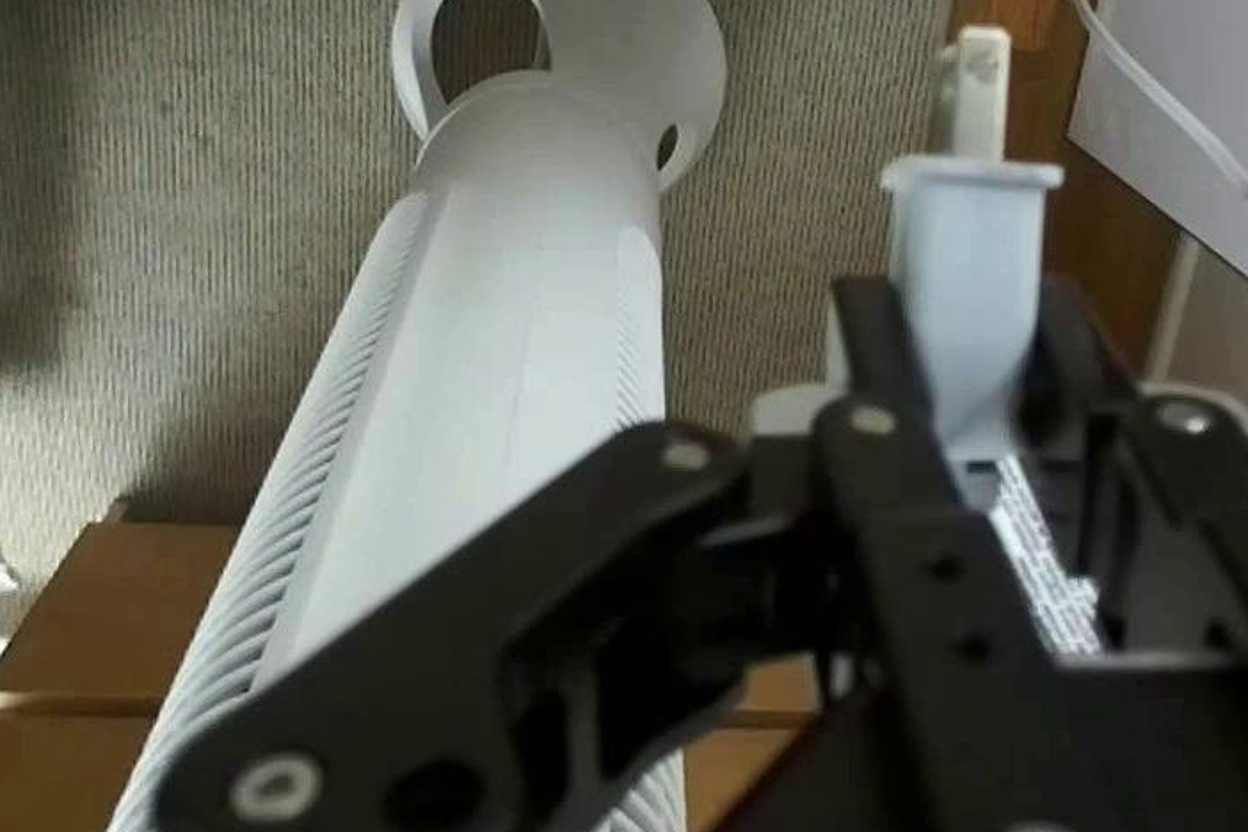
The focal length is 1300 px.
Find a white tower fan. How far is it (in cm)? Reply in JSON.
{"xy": [505, 304], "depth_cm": 49.7}
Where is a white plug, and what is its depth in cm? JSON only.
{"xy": [968, 240], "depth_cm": 15.4}
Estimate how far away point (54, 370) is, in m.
1.14
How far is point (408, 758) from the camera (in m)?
0.09
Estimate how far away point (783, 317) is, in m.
1.18
